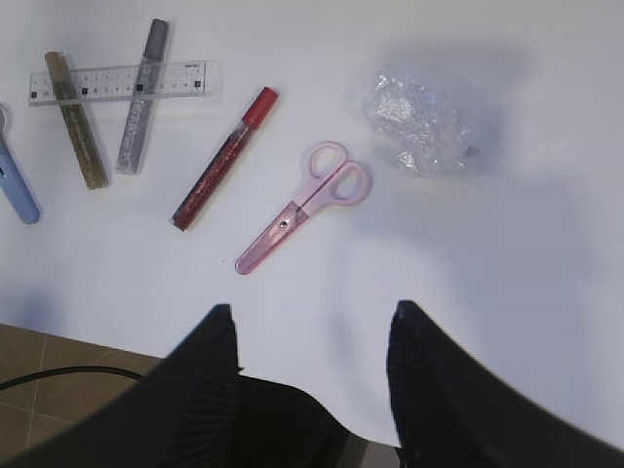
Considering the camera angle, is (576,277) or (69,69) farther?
(69,69)

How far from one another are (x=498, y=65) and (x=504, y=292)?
0.16m

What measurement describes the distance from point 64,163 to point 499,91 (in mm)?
356

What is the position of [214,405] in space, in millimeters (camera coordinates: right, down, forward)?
(-20, 38, 96)

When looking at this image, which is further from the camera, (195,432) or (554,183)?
(554,183)

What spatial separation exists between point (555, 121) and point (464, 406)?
306 mm

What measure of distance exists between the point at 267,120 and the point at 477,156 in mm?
160

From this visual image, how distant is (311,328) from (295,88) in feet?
0.60

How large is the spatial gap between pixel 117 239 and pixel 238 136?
0.13 metres

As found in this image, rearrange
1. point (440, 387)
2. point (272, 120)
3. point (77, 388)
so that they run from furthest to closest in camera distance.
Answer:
point (77, 388)
point (272, 120)
point (440, 387)

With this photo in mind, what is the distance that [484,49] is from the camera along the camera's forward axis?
346 mm

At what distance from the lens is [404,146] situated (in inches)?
12.93

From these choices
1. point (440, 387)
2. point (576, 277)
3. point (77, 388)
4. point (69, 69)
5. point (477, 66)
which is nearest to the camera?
point (440, 387)

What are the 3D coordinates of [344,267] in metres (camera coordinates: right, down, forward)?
(0.023, 0.038, 0.352)

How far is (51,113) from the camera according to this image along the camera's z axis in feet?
1.39

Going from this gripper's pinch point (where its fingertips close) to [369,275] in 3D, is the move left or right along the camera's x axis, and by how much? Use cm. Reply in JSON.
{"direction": "right", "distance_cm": 4.1}

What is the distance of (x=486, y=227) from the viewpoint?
1.090ft

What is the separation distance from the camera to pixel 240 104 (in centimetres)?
38.4

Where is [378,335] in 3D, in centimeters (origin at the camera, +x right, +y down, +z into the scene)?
(4.6, 8.6, 34.1)

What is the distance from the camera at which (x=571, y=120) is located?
0.33 metres

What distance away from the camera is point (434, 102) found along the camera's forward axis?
31.1cm

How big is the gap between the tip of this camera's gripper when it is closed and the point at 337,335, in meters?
0.24

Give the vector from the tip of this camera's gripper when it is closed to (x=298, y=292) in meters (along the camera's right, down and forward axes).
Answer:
(-0.010, 0.032, 0.236)

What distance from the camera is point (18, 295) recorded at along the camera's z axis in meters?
0.41

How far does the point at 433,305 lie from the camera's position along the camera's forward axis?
1.098 ft

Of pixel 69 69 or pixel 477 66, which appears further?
pixel 69 69

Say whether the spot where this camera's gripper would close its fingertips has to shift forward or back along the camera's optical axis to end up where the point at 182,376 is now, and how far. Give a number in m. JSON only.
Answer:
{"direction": "back", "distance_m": 0.038}
